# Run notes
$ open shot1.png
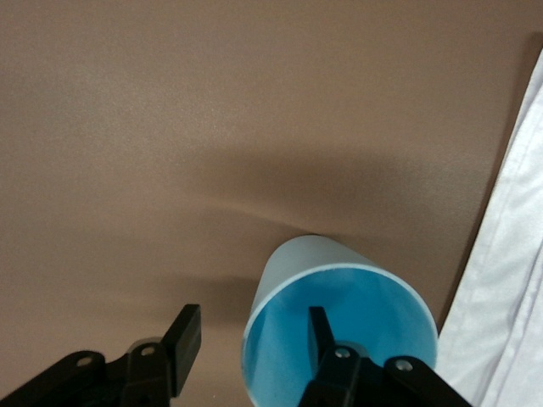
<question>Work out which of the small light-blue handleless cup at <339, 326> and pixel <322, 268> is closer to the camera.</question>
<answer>Pixel <322, 268> is closest.</answer>
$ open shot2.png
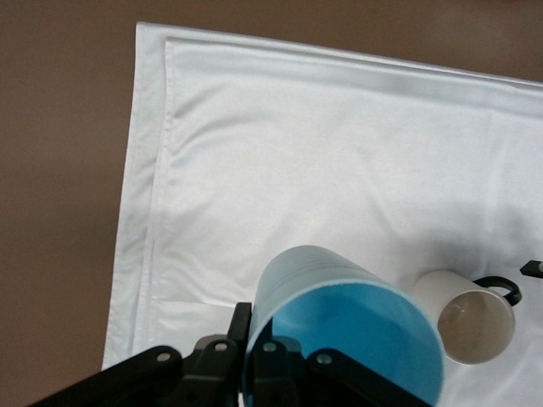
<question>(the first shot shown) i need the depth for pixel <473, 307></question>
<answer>211 millimetres.</answer>
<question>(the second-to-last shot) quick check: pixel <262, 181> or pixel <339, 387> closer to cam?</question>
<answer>Pixel <339, 387> is the nearer one.</answer>
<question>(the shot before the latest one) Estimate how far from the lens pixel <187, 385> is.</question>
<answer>213 millimetres or so.</answer>
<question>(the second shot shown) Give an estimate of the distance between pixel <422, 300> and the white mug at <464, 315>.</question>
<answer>Roughly 63 millimetres.</answer>
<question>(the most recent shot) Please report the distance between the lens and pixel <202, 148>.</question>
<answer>441 millimetres, roughly.</answer>
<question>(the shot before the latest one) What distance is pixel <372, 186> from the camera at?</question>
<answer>Roughly 197 millimetres.</answer>
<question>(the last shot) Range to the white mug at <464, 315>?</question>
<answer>427 millimetres, roughly.</answer>
